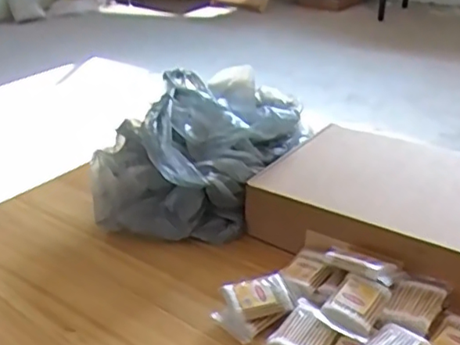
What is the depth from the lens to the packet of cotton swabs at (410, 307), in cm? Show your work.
Edge pixels: (391, 296), (442, 310)
Real size parallel to the image plane ~ 6.4 cm
Size in the image = sqrt((442 - 391)**2 + (310 - 296)**2) = 53 px
Focal length ~ 580 px
Depth = focal length * real size / size in the image = 580 * 6.4 / 53 = 70.0 cm
